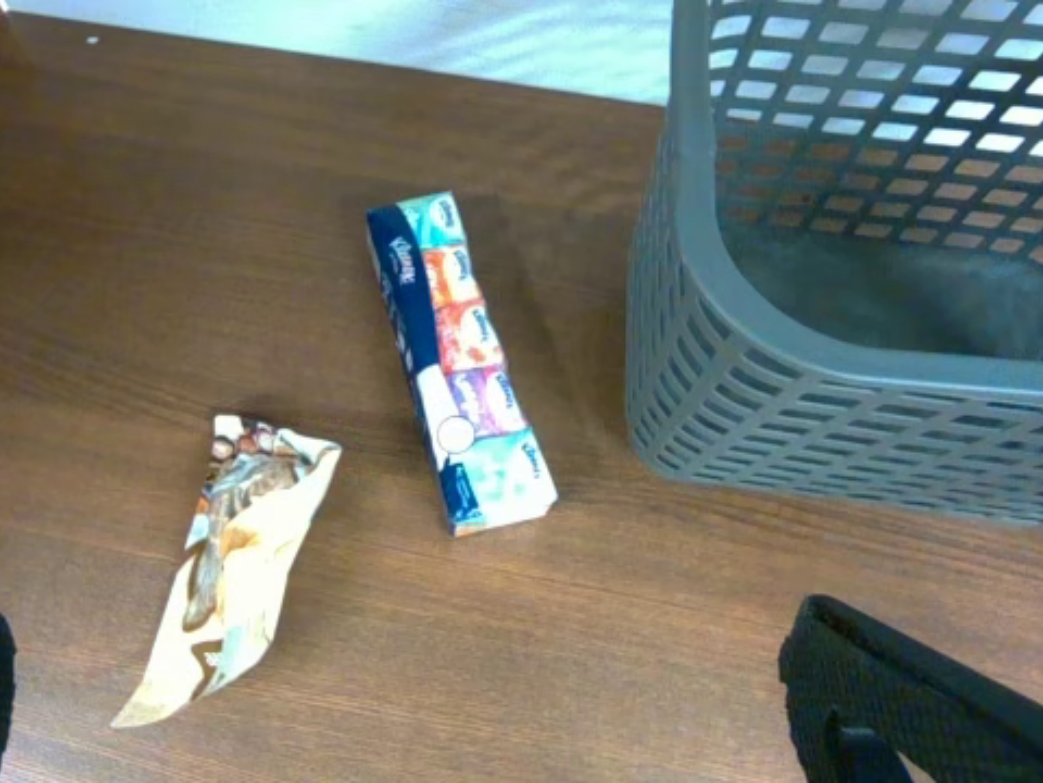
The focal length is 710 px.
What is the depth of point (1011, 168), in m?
0.512
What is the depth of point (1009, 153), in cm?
50.2
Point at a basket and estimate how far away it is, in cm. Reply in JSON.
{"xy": [891, 151], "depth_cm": 51.2}
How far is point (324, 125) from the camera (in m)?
0.681
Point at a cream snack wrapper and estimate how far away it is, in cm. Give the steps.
Pixel: (268, 466)
Opposite edges: (187, 704), (280, 430)
Size in pixels = sqrt((280 - 187)^2 + (704 - 430)^2) = 289 px
Actual size ≈ 18.2 cm
Depth = focal length * actual size / size in pixels = 710 * 18.2 / 289 = 44.7 cm
